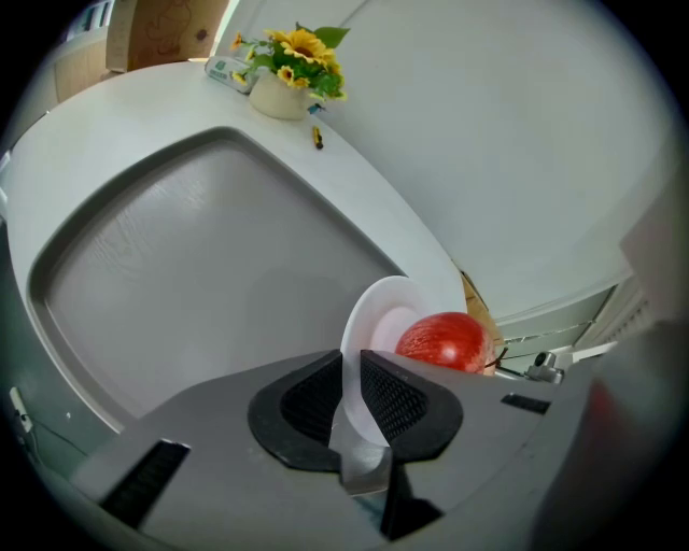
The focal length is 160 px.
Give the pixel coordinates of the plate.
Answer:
(370,318)

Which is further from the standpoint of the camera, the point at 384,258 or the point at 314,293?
the point at 384,258

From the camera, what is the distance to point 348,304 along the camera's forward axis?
0.546ft

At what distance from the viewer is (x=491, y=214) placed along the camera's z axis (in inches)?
19.23

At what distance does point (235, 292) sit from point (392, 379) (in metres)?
0.12

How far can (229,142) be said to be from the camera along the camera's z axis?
0.13 meters

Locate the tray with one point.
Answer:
(194, 249)

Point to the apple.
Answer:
(441, 340)

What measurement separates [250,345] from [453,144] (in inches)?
25.43

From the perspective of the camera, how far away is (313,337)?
0.13m

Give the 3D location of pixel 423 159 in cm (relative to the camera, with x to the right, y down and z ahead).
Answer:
(24.6, -36.0, 42.9)

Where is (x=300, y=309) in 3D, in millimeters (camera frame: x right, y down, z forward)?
(-39, 32, 134)

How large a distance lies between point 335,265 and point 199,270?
123 millimetres

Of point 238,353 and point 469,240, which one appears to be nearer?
point 238,353

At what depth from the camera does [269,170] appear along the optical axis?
0.515 feet

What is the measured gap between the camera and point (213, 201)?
11.4 cm

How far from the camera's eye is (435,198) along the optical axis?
1.704ft

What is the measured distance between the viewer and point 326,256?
0.560 feet

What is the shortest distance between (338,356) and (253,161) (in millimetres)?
212

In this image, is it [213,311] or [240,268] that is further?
[240,268]
